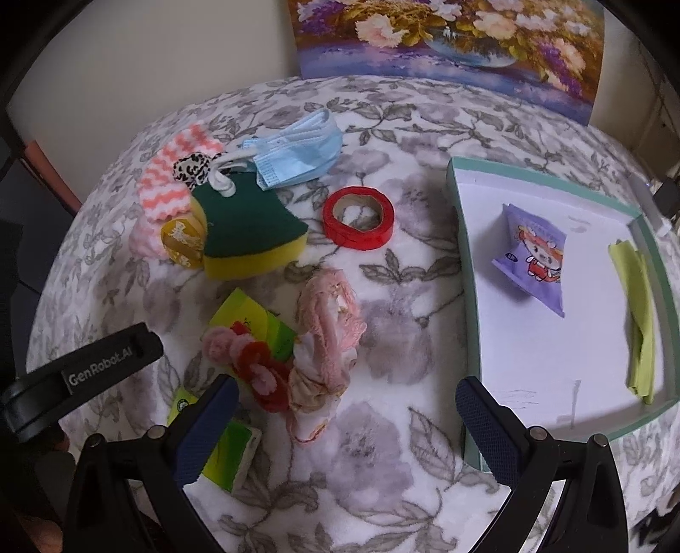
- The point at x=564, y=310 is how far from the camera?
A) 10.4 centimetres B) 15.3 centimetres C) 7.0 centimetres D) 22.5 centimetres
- B)
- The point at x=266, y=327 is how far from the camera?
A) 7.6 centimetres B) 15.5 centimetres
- B)
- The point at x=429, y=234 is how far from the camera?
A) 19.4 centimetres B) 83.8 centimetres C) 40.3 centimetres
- A)
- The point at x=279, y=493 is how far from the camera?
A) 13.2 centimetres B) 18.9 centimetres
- A)
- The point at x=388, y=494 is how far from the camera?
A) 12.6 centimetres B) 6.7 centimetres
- A)
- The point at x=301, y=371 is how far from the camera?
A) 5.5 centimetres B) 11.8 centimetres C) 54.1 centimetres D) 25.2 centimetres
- B)
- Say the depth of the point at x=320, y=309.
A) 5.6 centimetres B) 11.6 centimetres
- B)
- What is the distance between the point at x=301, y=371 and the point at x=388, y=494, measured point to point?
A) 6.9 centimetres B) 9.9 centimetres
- B)
